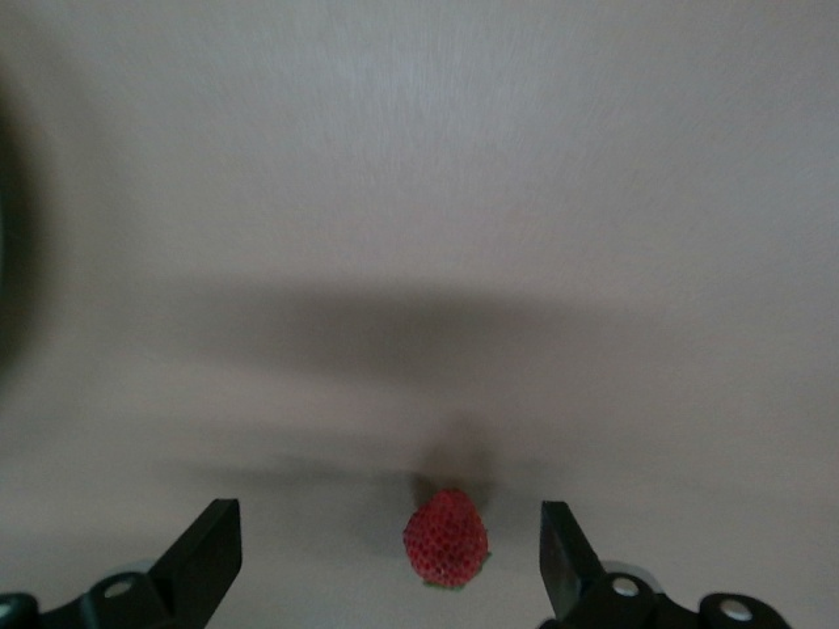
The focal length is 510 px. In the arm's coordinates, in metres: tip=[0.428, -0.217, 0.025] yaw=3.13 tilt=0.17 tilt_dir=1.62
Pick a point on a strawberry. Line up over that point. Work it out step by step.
Strawberry: pixel (443, 536)
Going straight down, the gripper lands at: (395, 461)
Error right in the picture ≈ 0.017 m
Error up in the picture ≈ -0.014 m
Picture right, in the arm's axes = (cos(yaw), sin(yaw)) = (cos(3.13), sin(3.13)) = (-1.000, 0.012)
Picture up, in the arm's axes = (-sin(yaw), cos(yaw)) = (-0.012, -1.000)
Move = error right × picture right + error up × picture up = 0.017 × (-1.000, 0.012) + (-0.014) × (-0.012, -1.000) = (-0.017, 0.014) m
Goal = tip + move = (0.428, -0.217) + (-0.017, 0.014) = (0.411, -0.203) m
Length of the move = √((-0.017)² + 0.014²) = 0.022 m
Lined up to begin with (within 0.02 m)? 0.022 ≥ 0.02, so no
